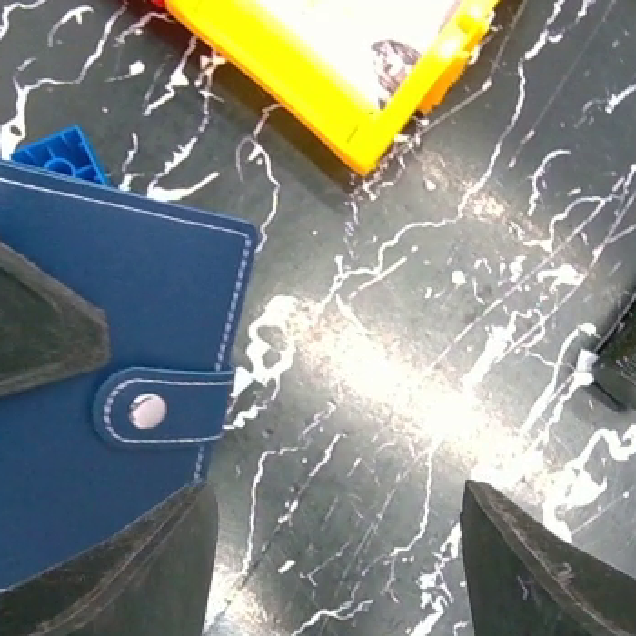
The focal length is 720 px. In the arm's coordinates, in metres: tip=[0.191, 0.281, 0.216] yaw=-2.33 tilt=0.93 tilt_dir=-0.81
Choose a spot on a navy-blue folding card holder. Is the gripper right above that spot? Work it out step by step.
Navy-blue folding card holder: at (39, 473)
Spot straight below the gripper: (312, 473)
Error right in the image ≈ -0.070 m
Error up in the image ≈ 0.005 m
Image right, in the arm's axes = (cos(yaw), sin(yaw)) = (cos(-2.33), sin(-2.33)) = (-0.688, -0.725)
Image up, in the arm's axes = (-sin(yaw), cos(yaw)) = (0.725, -0.688)
Move = error right × image right + error up × image up = -0.070 × (-0.688, -0.725) + 0.005 × (0.725, -0.688) = (0.052, 0.047) m
New position = tip + move = (0.191, 0.281) + (0.052, 0.047) = (0.243, 0.328) m
Distance to move = √(0.052² + 0.047²) = 0.070 m
Lined up (within 0.02 m)? 0.070 ≥ 0.02, so no
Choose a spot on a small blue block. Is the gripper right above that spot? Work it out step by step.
Small blue block: at (62, 153)
Spot straight below the gripper: (312, 473)
Error right in the image ≈ -0.110 m
Error up in the image ≈ 0.141 m
Image right, in the arm's axes = (cos(yaw), sin(yaw)) = (cos(-2.33), sin(-2.33)) = (-0.688, -0.725)
Image up, in the arm's axes = (-sin(yaw), cos(yaw)) = (0.725, -0.688)
Move = error right × image right + error up × image up = -0.110 × (-0.688, -0.725) + 0.141 × (0.725, -0.688) = (0.178, -0.017) m
New position = tip + move = (0.191, 0.281) + (0.178, -0.017) = (0.369, 0.264) m
Distance to move = √(0.178² + (-0.017)²) = 0.179 m
Lined up (within 0.02 m)? 0.179 ≥ 0.02, so no
